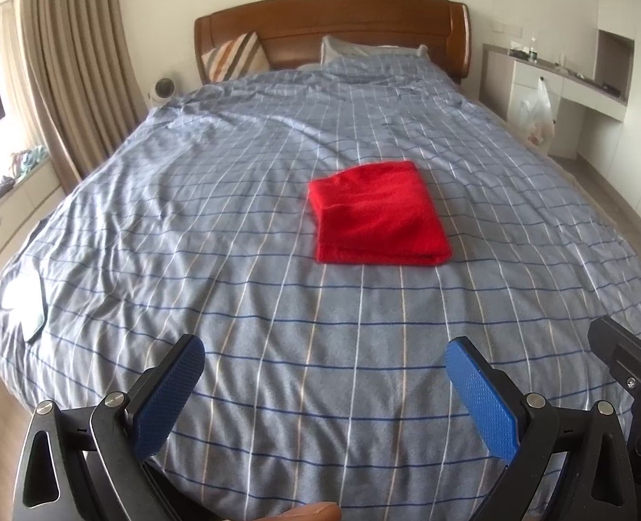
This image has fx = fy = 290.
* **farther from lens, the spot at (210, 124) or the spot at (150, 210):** The spot at (210, 124).
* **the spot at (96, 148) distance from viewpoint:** 150.3 cm.
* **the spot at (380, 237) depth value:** 36.2 cm.
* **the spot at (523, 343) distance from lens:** 26.8 cm.
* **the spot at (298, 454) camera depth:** 23.7 cm.
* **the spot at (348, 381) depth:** 26.8 cm.
